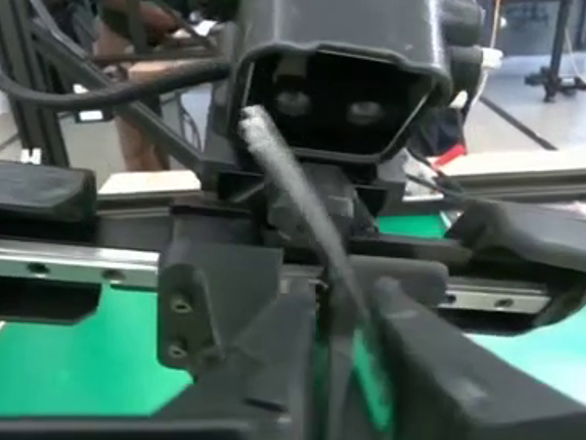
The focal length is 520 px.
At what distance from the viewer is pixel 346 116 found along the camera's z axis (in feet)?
0.420

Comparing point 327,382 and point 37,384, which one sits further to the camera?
point 37,384

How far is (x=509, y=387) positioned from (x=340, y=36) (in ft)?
0.248

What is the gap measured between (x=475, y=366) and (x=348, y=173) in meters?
0.086

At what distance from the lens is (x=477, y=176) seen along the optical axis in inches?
25.37

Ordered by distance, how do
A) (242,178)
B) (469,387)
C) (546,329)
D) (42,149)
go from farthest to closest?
(42,149) > (546,329) > (242,178) > (469,387)

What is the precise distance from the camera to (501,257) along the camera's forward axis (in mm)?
157

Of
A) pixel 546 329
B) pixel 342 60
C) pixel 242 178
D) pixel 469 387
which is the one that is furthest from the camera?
pixel 546 329

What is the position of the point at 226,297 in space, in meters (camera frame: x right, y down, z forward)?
(-0.016, 0.018, 0.124)

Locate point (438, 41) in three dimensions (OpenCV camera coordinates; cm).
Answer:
(3.2, -3.9, 11.2)

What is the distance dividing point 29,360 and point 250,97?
1.250 feet

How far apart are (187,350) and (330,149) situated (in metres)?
0.067

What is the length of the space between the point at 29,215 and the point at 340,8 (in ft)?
0.313

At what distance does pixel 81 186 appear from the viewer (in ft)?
0.465

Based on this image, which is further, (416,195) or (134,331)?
(416,195)

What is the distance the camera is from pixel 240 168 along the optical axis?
13.7 cm

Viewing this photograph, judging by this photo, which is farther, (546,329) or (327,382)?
(546,329)

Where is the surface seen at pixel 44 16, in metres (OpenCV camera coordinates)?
(-0.246, -0.201, 0.515)

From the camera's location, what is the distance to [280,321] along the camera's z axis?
3.27 inches

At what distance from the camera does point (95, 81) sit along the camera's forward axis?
1.822 feet

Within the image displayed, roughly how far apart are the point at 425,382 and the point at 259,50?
7.3cm

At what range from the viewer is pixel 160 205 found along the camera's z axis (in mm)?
622

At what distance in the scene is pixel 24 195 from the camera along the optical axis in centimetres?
13.4
